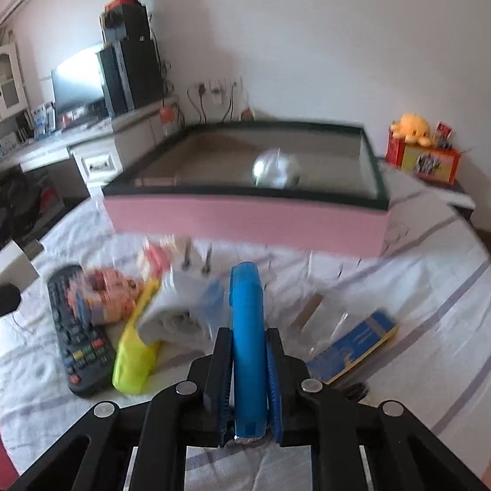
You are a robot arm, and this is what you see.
Would you mind estimating how wide the blue highlighter is?
13 mm.

What distance separates the blue booklet from the camera?
145 mm.

closer one? the black remote / the blue highlighter
The blue highlighter.

Give me the range from the camera to the box.
225 mm.

Distance of the black remote located at column 79, row 333 relative to the blue booklet located at column 356, row 341?
192 mm.

